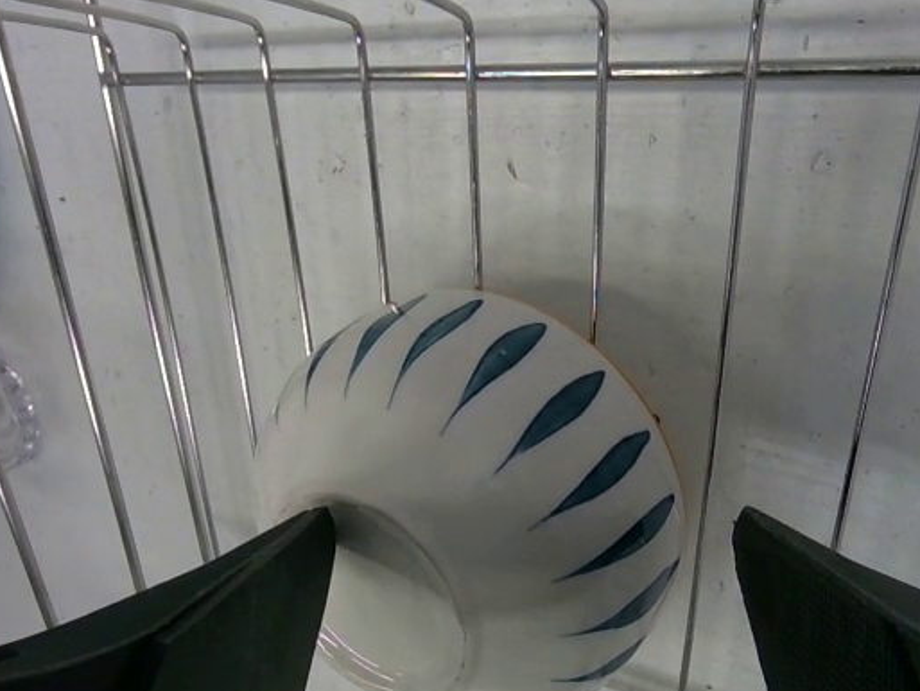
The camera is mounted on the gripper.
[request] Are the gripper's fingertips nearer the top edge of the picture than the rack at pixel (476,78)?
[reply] No.
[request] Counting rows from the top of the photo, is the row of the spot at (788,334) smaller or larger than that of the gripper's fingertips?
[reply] Smaller.
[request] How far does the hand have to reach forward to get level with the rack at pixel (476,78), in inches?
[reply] 4.0
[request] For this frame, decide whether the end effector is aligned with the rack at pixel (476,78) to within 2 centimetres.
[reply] No.
